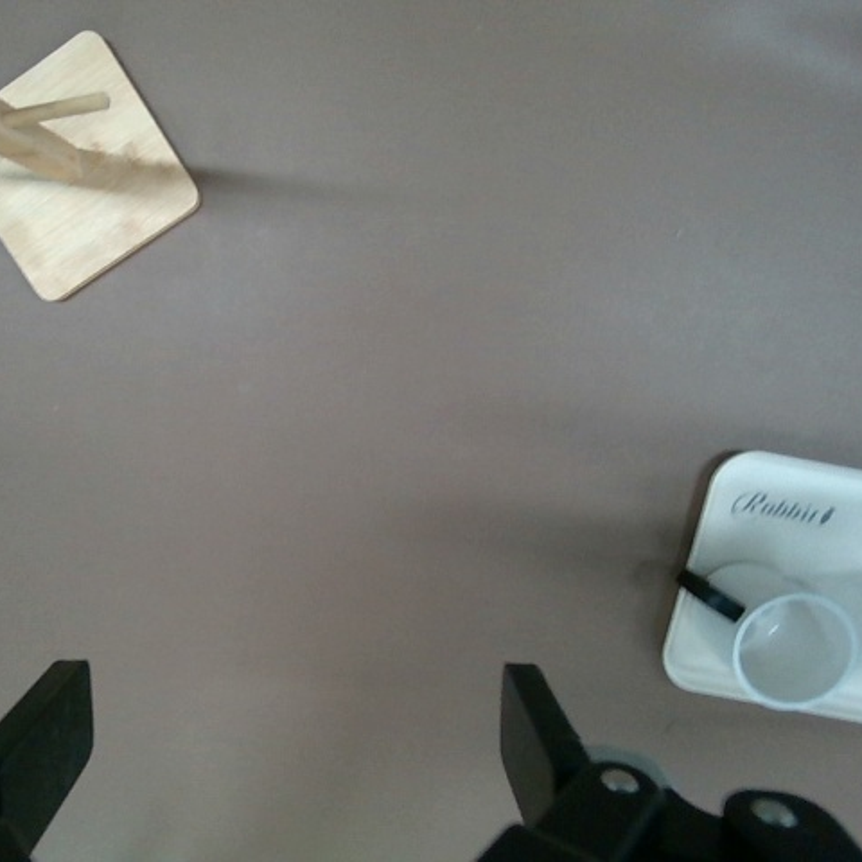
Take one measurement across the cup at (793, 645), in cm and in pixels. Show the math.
Physical span ≈ 11.0 cm
Endpoints: (771, 567), (811, 705)
Span in pixels = √((811 − 771)² + (705 − 567)²) = 144 px
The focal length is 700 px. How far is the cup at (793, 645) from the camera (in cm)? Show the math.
Depth = focal length × physical span ÷ span in pixels = 700 × 11.0 ÷ 144 = 53.5 cm
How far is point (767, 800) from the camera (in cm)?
9.8
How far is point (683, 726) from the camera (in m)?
0.636
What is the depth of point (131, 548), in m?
0.622
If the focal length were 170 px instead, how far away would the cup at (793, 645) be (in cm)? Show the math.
Depth = focal length × physical span ÷ span in pixels = 170 × 11.0 ÷ 144 = 13.0 cm
